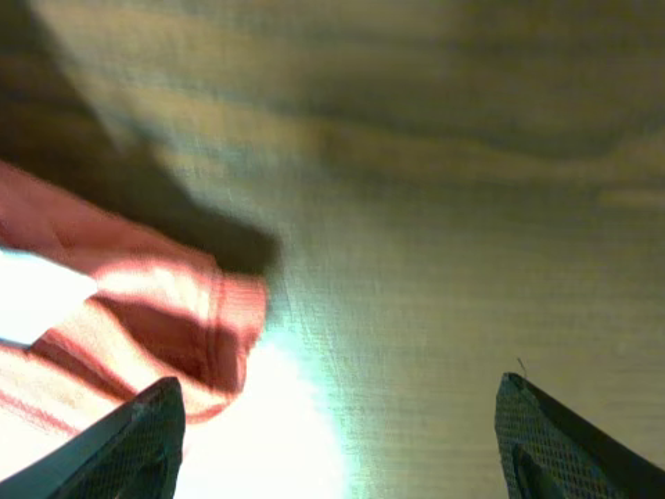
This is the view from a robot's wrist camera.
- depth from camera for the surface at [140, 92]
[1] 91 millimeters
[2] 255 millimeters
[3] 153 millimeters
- 3
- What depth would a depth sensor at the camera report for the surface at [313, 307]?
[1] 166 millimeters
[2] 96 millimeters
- 1
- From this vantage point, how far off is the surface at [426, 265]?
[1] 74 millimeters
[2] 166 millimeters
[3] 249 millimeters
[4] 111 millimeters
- 2
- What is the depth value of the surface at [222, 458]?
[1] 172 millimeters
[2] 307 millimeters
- 1
